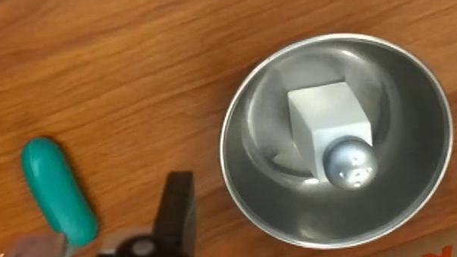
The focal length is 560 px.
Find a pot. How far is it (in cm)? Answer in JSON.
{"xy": [412, 160], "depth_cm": 32.1}
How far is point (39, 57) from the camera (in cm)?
30.8
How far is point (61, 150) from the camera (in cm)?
32.9
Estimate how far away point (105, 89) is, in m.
0.318
